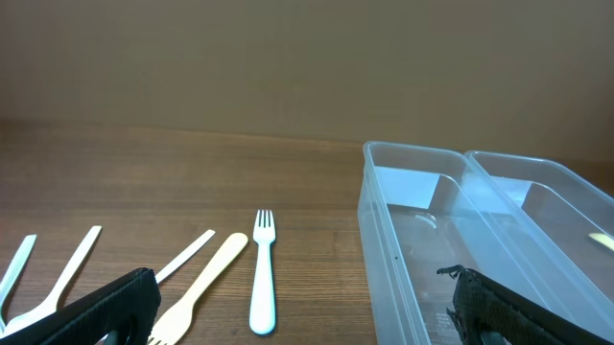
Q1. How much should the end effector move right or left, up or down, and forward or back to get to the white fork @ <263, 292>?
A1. 4.2 cm to the left, 15.7 cm down and 14.2 cm forward.

